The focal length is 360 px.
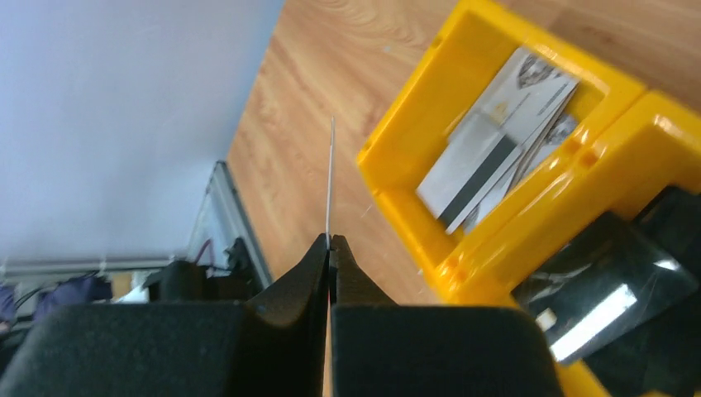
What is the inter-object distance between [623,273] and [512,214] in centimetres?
7.6

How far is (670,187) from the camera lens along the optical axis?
0.186 m

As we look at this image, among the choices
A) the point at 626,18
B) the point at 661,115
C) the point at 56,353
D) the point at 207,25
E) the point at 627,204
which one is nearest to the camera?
the point at 56,353

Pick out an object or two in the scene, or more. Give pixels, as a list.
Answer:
- thin card [331,182]

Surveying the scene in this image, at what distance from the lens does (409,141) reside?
28.1 centimetres

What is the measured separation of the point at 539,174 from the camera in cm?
17.5

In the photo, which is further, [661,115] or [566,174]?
[566,174]

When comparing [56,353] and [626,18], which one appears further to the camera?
[626,18]

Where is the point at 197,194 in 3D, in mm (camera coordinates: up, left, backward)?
(4, 333, -791)

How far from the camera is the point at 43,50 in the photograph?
506 mm

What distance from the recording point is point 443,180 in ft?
0.962

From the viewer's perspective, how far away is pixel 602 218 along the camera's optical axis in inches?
8.07

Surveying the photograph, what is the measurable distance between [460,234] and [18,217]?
0.780 metres

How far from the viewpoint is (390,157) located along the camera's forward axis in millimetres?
286

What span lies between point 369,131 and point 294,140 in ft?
0.523

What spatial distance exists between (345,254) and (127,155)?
2.254ft

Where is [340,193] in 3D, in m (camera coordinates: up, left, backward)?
(0.003, 0.007, -0.421)

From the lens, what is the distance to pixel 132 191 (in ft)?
2.347
